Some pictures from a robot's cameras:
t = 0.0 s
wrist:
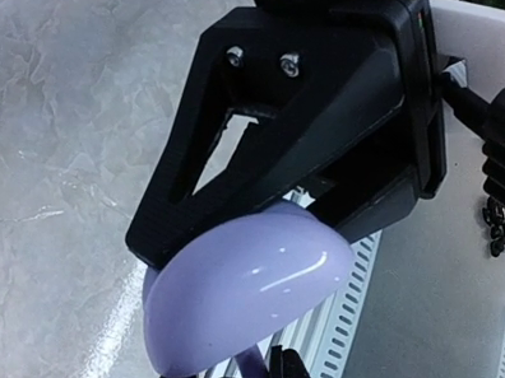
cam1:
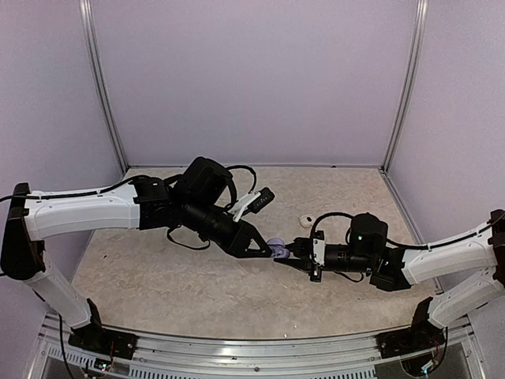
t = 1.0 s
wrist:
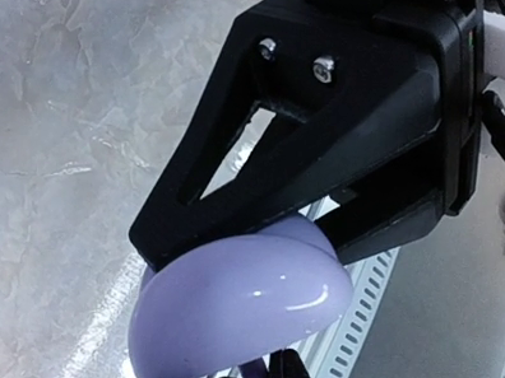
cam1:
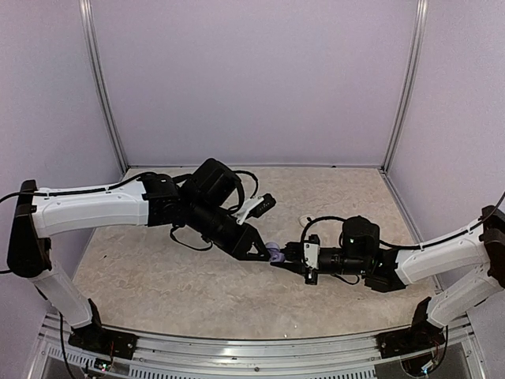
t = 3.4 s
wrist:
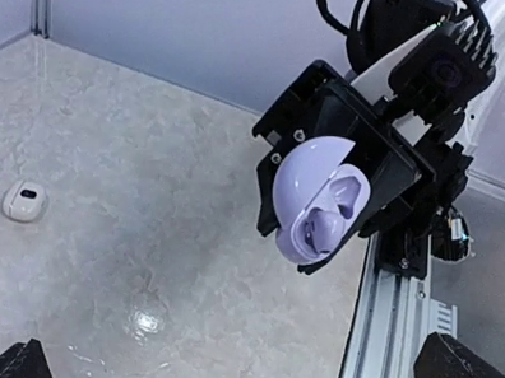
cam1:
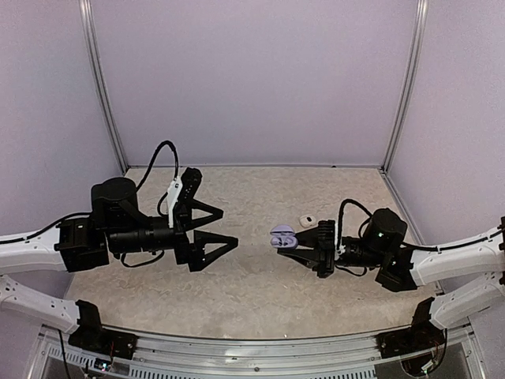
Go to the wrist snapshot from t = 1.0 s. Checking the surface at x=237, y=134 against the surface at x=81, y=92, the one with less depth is the surface at x=237, y=134.
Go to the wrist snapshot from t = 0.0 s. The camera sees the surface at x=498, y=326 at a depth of fifty-eight centimetres.
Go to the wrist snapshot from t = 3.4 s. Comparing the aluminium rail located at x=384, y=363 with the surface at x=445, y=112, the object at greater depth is the aluminium rail located at x=384, y=363.
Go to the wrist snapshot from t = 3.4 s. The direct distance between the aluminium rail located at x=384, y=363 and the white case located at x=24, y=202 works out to forty-two centimetres.
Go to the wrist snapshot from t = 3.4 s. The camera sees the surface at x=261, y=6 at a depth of seventy-one centimetres.
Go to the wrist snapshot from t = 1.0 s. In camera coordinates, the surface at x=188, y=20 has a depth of thirty centimetres.
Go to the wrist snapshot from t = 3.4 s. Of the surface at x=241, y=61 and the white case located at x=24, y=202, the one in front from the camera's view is the white case located at x=24, y=202.
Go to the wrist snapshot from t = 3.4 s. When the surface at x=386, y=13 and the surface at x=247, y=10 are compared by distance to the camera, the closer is the surface at x=386, y=13.
